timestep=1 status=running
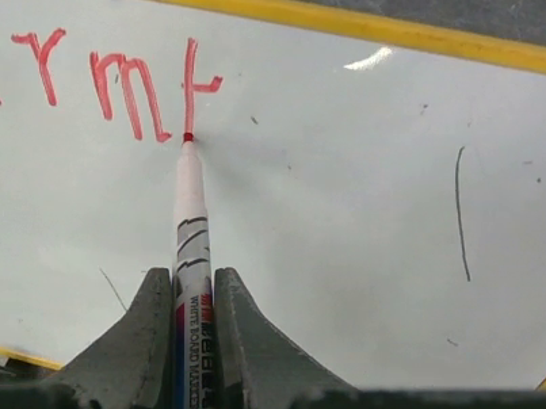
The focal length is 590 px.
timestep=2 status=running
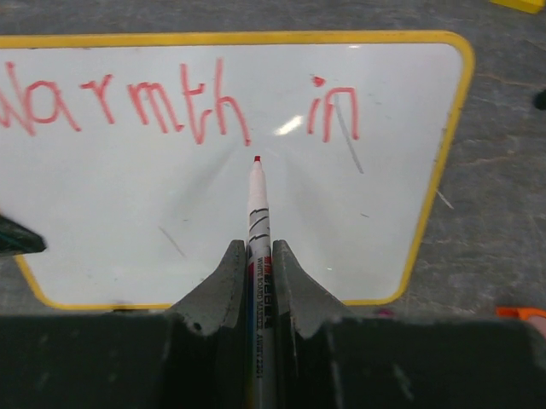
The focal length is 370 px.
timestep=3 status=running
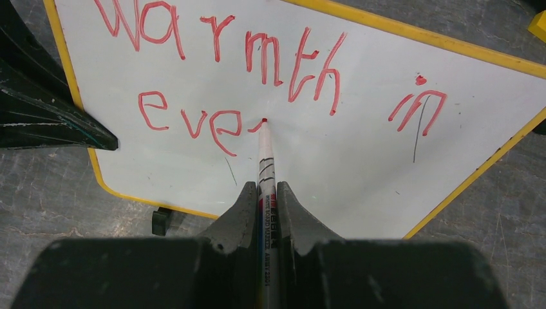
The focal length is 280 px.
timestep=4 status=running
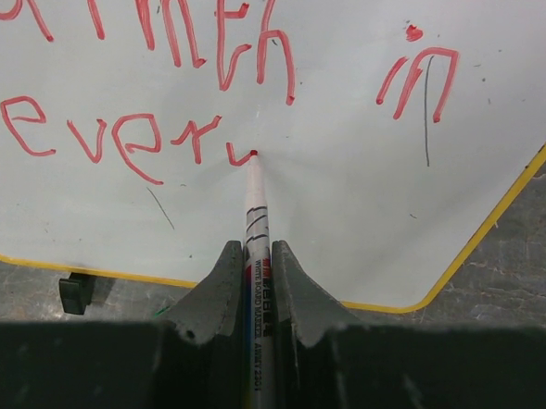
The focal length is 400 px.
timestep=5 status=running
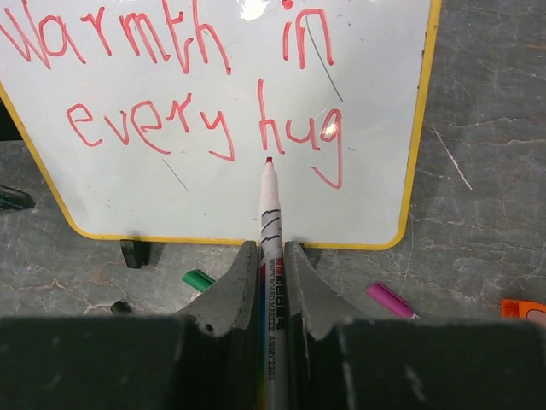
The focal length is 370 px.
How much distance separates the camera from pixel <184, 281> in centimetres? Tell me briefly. It's 33.9 cm away.
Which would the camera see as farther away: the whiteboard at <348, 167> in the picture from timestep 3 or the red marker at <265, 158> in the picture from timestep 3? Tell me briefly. The whiteboard is further away.
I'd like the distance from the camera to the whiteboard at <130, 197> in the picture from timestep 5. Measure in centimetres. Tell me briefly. 31.2 cm.
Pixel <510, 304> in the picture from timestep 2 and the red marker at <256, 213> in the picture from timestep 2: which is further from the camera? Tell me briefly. Pixel <510, 304> in the picture from timestep 2 sits farther back.
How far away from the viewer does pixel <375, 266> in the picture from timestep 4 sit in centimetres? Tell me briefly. Roughly 23.7 cm.
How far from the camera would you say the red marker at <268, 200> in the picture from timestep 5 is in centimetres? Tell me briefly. Estimated at 15.2 cm.
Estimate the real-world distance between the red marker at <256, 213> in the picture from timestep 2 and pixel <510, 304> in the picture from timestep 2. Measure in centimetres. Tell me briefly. 29.2 cm
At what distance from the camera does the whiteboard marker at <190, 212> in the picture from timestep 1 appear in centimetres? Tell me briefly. That's 14.9 cm.
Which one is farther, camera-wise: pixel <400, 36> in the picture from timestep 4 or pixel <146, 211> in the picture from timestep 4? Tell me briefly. Probably pixel <146, 211> in the picture from timestep 4.
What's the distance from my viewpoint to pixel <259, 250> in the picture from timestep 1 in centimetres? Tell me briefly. That's 21.8 cm.
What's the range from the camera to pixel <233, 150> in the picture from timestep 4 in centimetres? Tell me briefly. I'd estimate 18.7 cm.
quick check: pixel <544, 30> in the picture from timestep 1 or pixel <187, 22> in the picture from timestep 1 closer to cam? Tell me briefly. Pixel <187, 22> in the picture from timestep 1 is closer.
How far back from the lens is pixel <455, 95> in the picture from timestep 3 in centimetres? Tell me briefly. It's about 16.5 cm away.
